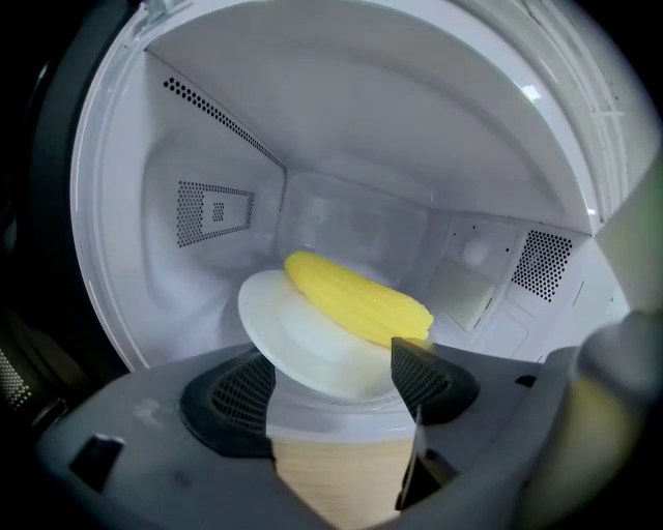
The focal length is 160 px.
<question>Need depth of pixel (413, 359) from the camera.
Options: 12.7 cm | 24.6 cm | 6.6 cm</question>
<answer>6.6 cm</answer>
<question>Which lies at the greater depth: pixel (372, 224) or pixel (397, 369)?
Options: pixel (372, 224) | pixel (397, 369)</question>
<answer>pixel (372, 224)</answer>
<question>Estimate depth: pixel (400, 369).
Options: 7.7 cm | 29.2 cm | 15.0 cm</question>
<answer>7.7 cm</answer>
<question>Which sits closer to the camera, pixel (418, 369) or pixel (324, 246), in this frame?
Options: pixel (418, 369) | pixel (324, 246)</question>
<answer>pixel (418, 369)</answer>
<question>Could you check if pixel (397, 386) is closer to the camera than 6 cm?
Options: No | Yes</question>
<answer>No</answer>
